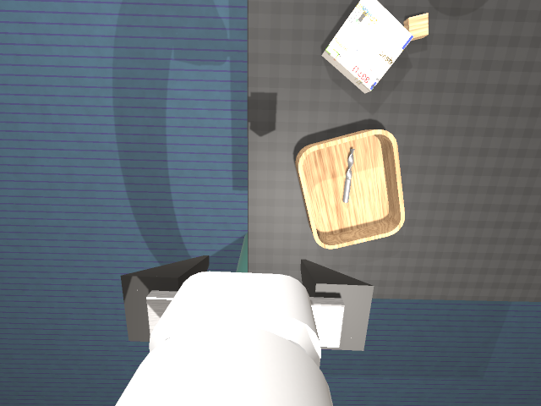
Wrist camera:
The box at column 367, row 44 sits 31.2 cm from the camera.
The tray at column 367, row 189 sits 39.0 cm from the camera.
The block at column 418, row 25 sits 31.7 cm from the camera.
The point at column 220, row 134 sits 109.2 cm from the camera.
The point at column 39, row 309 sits 136.5 cm from the camera.
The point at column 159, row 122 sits 107.6 cm from the camera.
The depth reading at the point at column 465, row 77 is 34.6 cm.
